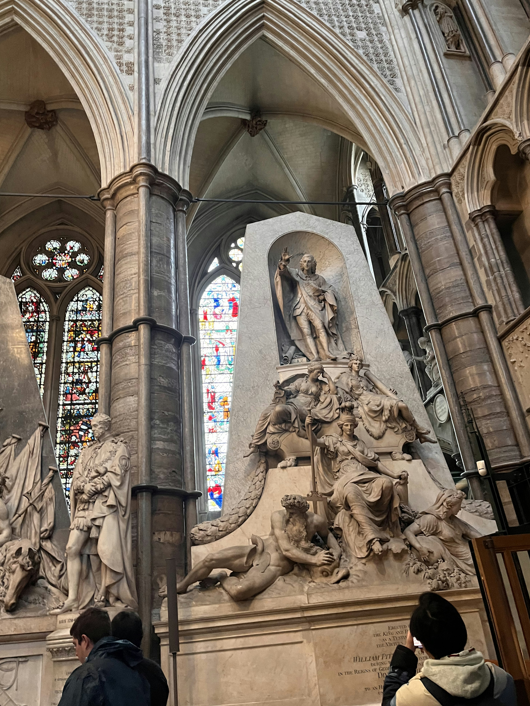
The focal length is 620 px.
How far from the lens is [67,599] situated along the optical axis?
5.48 m

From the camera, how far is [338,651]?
491cm

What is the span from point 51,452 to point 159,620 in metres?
2.45

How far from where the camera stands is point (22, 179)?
43.5 feet

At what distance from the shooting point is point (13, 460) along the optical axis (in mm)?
6856

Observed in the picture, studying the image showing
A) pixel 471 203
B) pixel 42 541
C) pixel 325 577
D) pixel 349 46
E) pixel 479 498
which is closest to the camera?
pixel 325 577

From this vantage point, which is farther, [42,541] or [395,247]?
[395,247]

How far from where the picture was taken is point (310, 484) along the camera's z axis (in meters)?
6.40

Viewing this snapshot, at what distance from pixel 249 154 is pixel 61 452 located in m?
7.82

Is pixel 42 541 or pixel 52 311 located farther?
pixel 52 311

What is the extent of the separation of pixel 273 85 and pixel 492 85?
4.38 m

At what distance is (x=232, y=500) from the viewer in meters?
6.46

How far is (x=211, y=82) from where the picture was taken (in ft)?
33.6

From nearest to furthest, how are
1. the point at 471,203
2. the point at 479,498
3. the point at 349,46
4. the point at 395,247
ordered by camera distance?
the point at 479,498
the point at 471,203
the point at 349,46
the point at 395,247

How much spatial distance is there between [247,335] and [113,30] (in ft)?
19.7

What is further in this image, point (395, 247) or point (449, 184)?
point (395, 247)

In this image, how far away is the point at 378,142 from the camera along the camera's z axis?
10297 millimetres

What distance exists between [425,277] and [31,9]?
7.64 metres

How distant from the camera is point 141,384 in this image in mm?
7413

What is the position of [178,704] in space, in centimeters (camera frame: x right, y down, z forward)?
(-67, 273, 485)

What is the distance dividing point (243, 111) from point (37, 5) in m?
4.22

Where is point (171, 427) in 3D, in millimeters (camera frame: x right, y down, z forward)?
(-1111, 885, 7428)

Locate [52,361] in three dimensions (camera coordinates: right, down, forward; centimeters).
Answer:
(-451, 18, 1326)
